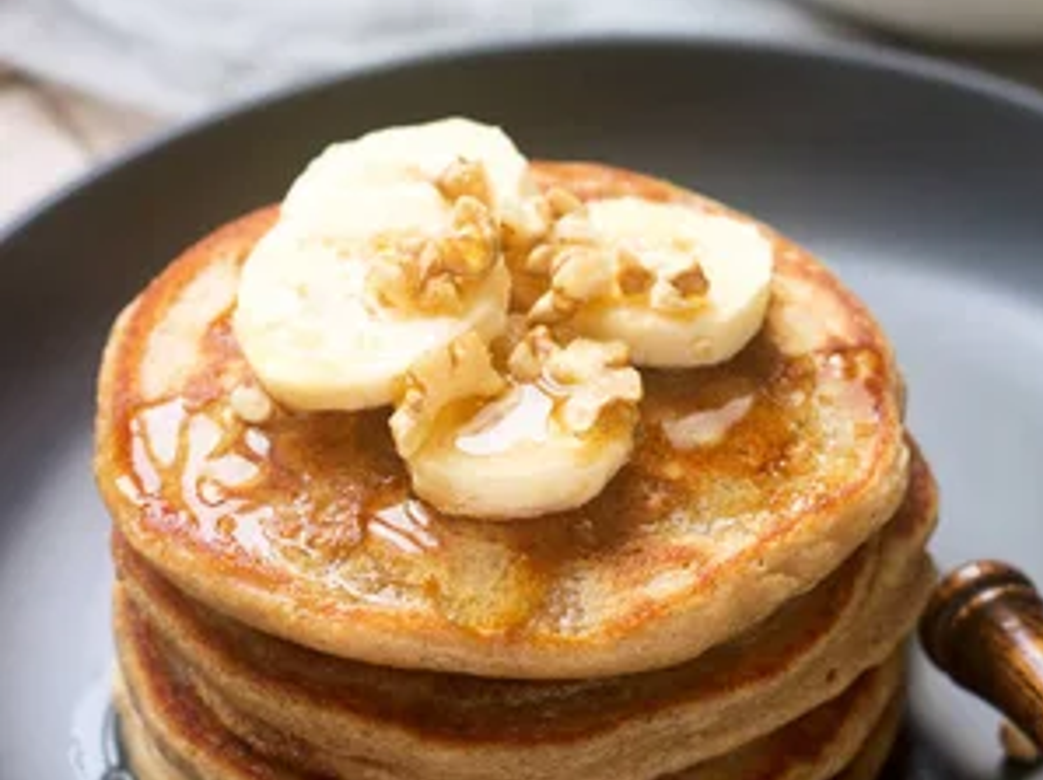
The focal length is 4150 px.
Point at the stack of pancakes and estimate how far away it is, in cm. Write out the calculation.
Location: (512, 634)
Edge pixels: (120, 641), (918, 613)
Apparent size = √((918 − 120)² + (641 − 613)²) = 798 px
Physical size ≈ 10.0 cm
Distance = focal length × physical size ÷ apparent size = 4150 × 10.0 ÷ 798 = 52.0 cm
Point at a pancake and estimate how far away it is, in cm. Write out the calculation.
Location: (544, 715)
Edge pixels: (222, 722), (915, 624)
Apparent size = √((915 − 222)² + (722 − 624)²) = 700 px
Physical size ≈ 8.7 cm
Distance = focal length × physical size ÷ apparent size = 4150 × 8.7 ÷ 700 = 51.6 cm
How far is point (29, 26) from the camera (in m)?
0.72
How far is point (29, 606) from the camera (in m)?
0.57
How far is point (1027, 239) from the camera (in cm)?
63.3
